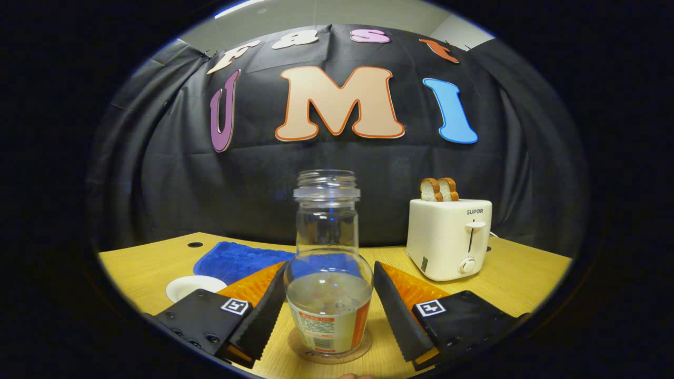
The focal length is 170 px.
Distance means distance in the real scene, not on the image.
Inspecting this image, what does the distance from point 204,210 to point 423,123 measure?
845mm

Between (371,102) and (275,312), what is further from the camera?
(371,102)

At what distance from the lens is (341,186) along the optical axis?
10.0 centimetres

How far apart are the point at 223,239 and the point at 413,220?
2.041 ft

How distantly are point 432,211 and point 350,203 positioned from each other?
0.807ft

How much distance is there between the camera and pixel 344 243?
10.1cm

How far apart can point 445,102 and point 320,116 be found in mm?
439

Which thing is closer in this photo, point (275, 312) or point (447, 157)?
point (275, 312)

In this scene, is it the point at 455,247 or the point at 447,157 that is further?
the point at 447,157

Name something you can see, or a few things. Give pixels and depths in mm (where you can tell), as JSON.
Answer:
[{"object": "white toaster", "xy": [448, 239], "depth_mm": 233}, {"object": "coaster", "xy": [330, 359]}, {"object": "capless bottle", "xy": [329, 273], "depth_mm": 94}]

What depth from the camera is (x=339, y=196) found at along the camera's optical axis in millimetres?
98

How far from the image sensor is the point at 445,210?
241 millimetres

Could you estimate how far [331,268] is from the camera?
0.316 ft

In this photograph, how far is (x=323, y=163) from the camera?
1.512 ft

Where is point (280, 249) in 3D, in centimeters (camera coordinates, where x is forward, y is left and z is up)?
(46.4, 17.4, -19.4)

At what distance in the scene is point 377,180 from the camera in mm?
458

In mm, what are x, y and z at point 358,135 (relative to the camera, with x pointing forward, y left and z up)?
(443, -57, 186)

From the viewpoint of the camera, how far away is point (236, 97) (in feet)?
1.488
